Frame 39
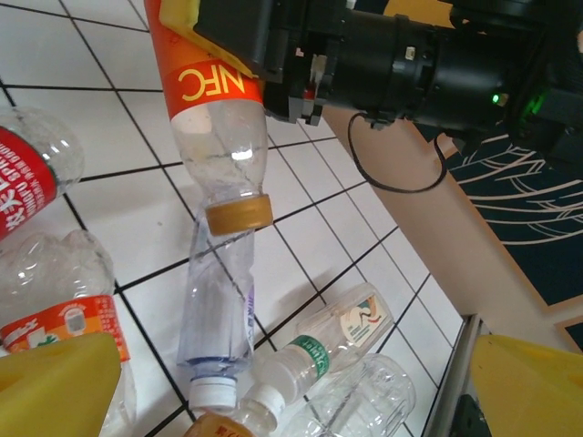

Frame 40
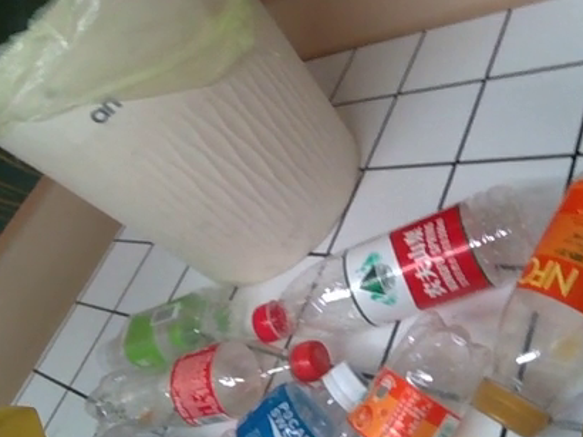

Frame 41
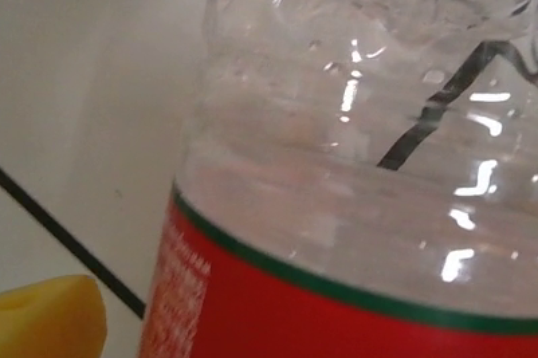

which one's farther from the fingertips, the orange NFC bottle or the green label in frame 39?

The green label

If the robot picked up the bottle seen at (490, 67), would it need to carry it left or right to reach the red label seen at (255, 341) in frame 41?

Left

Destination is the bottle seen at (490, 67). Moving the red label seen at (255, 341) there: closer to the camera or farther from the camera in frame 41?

Farther

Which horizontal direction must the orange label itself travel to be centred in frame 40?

Left

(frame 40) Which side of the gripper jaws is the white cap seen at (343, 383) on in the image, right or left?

Right

